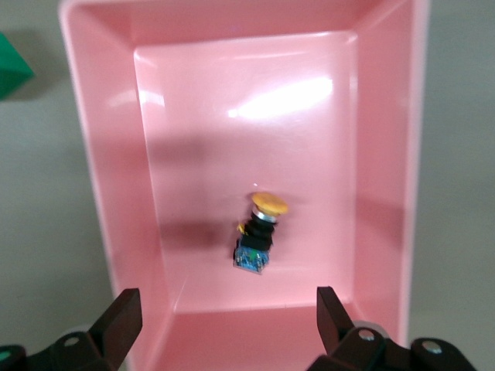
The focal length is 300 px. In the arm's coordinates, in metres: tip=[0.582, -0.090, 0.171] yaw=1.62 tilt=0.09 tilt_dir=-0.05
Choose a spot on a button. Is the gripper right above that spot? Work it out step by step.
Button: pixel (258, 232)
Where the gripper would land: (239, 208)
Error right in the picture ≈ 0.021 m
Error up in the picture ≈ -0.019 m
Picture right, in the arm's axes = (cos(yaw), sin(yaw)) = (cos(1.62), sin(1.62)) = (-0.049, 0.999)
Picture up, in the arm's axes = (-sin(yaw), cos(yaw)) = (-0.999, -0.049)
Move = error right × picture right + error up × picture up = 0.021 × (-0.049, 0.999) + (-0.019) × (-0.999, -0.049) = (0.018, 0.022) m
Goal = tip + move = (0.582, -0.090) + (0.018, 0.022) = (0.600, -0.068) m
Distance to move = √(0.018² + 0.022²) = 0.028 m
Lined up (within 0.02 m)? 0.028 ≥ 0.02, so no
